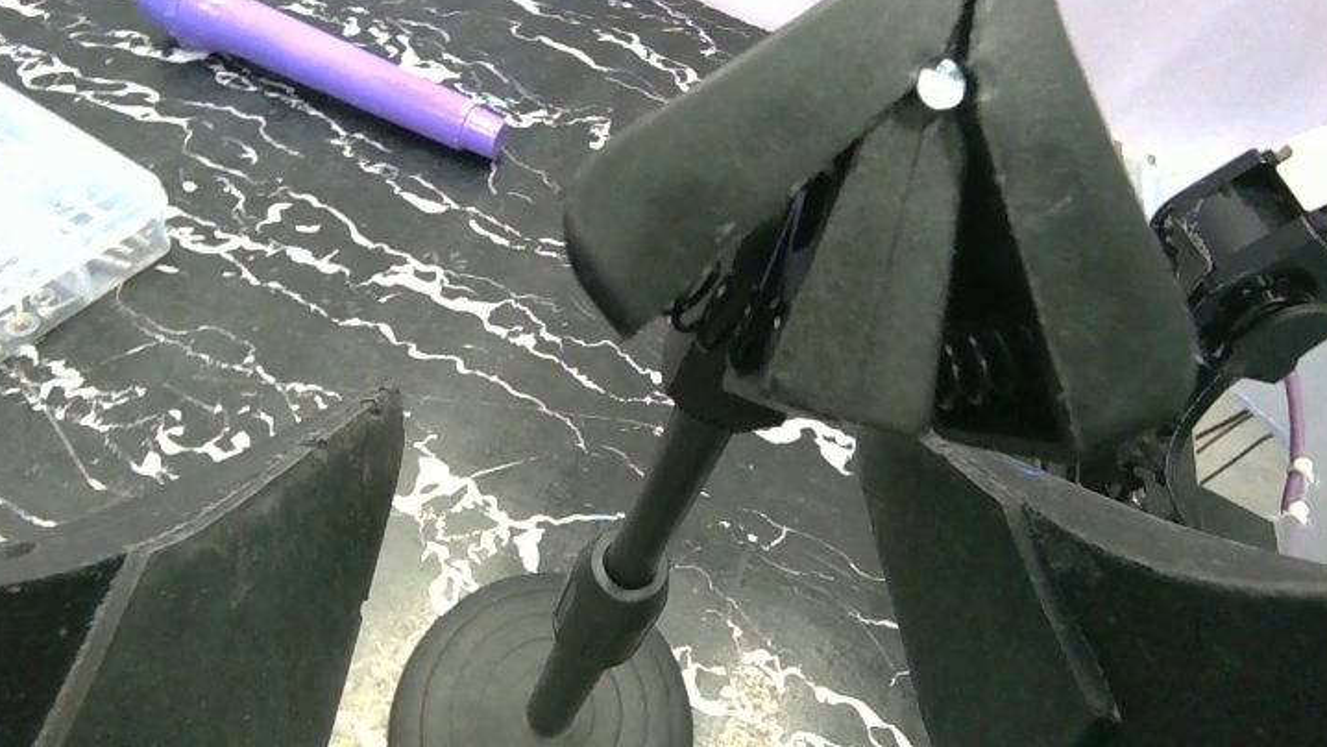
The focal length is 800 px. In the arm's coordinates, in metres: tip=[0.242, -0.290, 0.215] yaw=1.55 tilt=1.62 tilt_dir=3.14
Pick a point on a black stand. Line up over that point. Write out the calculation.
Black stand: at (488, 690)
Spot straight below the gripper: (571, 562)
Offset right in the image ≈ -0.011 m
Offset up in the image ≈ 0.006 m (measured in the arm's xy plane; from this camera angle, the point appears below the landing spot)
Image right, in the arm's axes = (cos(yaw), sin(yaw)) = (cos(1.55), sin(1.55)) = (0.021, 1.000)
Image up, in the arm's axes = (-sin(yaw), cos(yaw)) = (-1.000, 0.021)
Move = offset right × image right + offset up × image up = -0.011 × (0.021, 1.000) + 0.006 × (-1.000, 0.021) = (-0.006, -0.011) m
Target = tip + move = (0.242, -0.290) + (-0.006, -0.011) = (0.236, -0.301) m
Distance to move = √((-0.006)² + (-0.011)²) = 0.013 m
Already lined up (within 0.02 m)? 0.013 < 0.02, so yes
